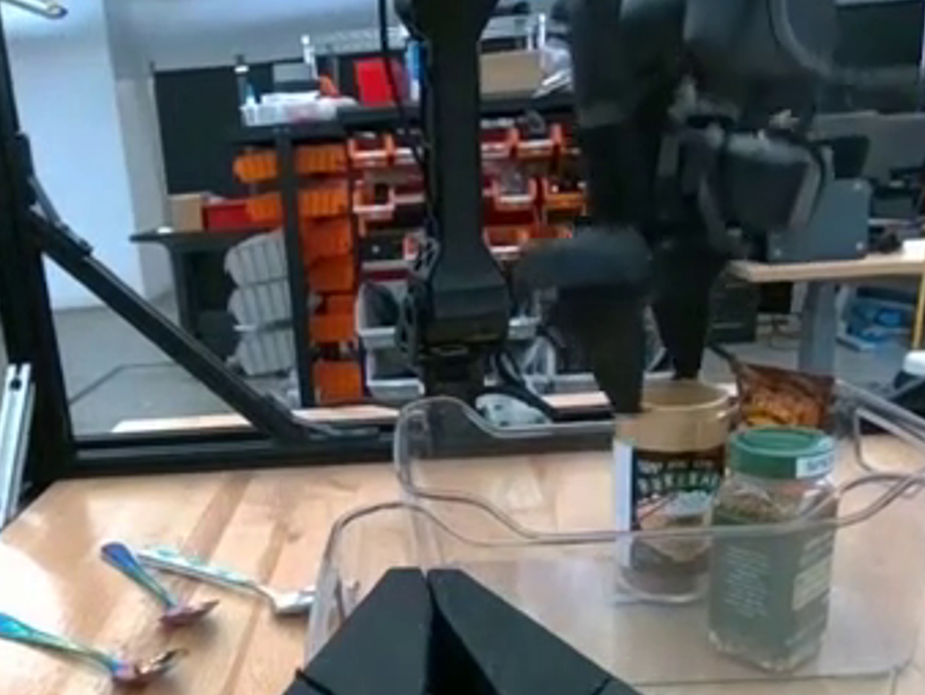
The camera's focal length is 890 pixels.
The longest side of the seasoning jar at pixel (778, 488) is approximately 0.111 m.
Side to side, the width of the seasoning jar at pixel (778, 488) is about 0.051 m.
The range from the camera to the tan-lidded jar at pixel (669, 441) is 0.456 m.
